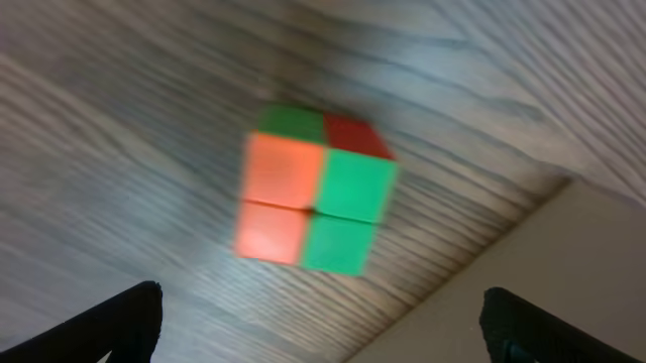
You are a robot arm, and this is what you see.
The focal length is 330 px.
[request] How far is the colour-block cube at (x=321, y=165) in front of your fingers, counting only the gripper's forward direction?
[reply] Approximately 3.2 centimeters.
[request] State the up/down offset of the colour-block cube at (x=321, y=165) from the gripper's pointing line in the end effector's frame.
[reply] Up by 2.8 centimeters.
